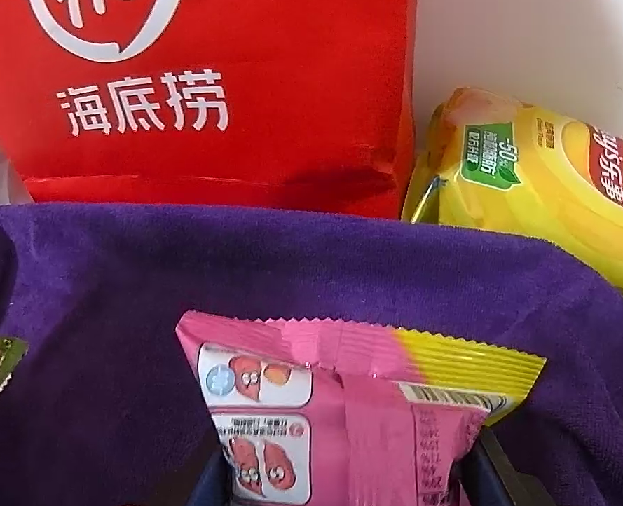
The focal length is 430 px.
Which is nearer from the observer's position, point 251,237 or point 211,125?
point 211,125

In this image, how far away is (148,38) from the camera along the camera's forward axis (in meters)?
0.143

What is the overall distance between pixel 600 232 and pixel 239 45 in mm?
173

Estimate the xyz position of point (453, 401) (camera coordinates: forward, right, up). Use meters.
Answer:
(0.095, 0.034, -0.035)

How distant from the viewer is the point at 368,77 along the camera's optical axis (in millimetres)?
137

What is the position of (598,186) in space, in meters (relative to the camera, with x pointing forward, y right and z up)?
(0.181, 0.141, 0.039)

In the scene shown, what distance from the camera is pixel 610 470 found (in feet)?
0.309

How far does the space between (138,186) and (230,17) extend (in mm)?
103

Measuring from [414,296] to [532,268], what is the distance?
52 millimetres

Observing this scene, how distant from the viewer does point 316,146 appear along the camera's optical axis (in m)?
0.162

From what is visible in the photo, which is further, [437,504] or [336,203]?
[336,203]

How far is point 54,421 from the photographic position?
162 mm

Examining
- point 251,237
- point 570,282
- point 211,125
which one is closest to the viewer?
point 570,282

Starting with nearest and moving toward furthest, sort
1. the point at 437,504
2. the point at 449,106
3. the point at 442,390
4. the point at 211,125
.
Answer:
the point at 437,504, the point at 442,390, the point at 211,125, the point at 449,106

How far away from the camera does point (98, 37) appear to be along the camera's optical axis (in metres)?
0.146

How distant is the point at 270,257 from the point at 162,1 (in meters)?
0.119

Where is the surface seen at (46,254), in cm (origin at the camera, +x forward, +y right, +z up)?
(22.3, -15.8, 0.5)

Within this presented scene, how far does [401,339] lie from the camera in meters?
0.111

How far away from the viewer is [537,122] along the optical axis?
0.668 ft

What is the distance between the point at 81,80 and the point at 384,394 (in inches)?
7.04

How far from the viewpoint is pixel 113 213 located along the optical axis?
207 mm

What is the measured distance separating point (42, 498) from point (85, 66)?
185 millimetres

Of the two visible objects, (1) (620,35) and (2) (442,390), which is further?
(1) (620,35)
